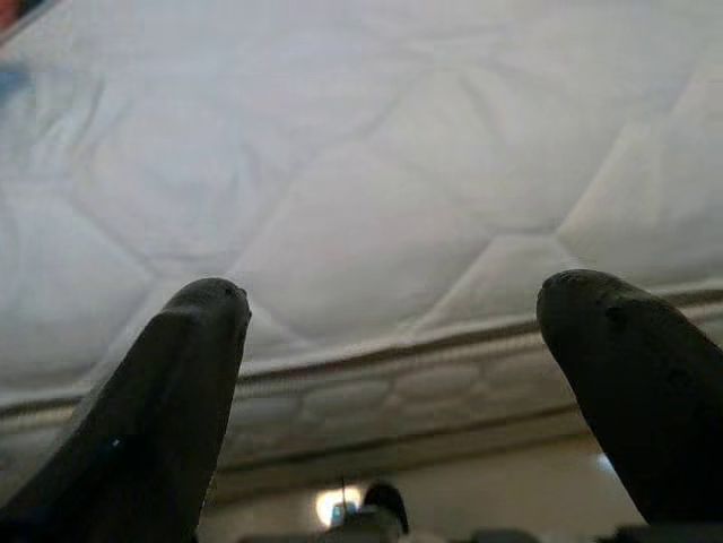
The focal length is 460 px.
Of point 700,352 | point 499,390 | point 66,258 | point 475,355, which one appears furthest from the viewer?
point 499,390

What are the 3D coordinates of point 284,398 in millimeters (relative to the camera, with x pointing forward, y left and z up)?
(309, 52, -87)

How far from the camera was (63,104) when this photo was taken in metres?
0.285

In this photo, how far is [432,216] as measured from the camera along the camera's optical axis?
0.262m

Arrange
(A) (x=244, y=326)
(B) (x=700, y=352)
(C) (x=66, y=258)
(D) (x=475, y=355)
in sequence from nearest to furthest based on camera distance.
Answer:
(B) (x=700, y=352) < (A) (x=244, y=326) < (C) (x=66, y=258) < (D) (x=475, y=355)

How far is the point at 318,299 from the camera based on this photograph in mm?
257

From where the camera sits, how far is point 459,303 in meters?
0.269

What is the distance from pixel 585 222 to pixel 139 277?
0.255m

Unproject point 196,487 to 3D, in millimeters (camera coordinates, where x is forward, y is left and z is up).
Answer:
(72, 26, -34)

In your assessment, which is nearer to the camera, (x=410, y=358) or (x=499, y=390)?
(x=410, y=358)

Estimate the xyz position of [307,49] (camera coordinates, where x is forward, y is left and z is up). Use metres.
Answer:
(0.308, 0.036, 0.147)

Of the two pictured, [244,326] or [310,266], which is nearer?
[244,326]

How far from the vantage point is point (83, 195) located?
259mm

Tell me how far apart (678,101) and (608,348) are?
0.283 metres

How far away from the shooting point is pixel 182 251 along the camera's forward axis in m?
0.254

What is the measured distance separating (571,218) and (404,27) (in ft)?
0.568

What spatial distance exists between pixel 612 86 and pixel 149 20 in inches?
12.47

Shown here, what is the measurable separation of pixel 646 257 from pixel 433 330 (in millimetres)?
138

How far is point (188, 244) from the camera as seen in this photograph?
25.4 centimetres

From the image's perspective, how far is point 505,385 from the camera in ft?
1.189

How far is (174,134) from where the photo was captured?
0.900ft

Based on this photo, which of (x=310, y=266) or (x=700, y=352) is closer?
(x=700, y=352)

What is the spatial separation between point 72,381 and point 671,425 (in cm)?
29.0
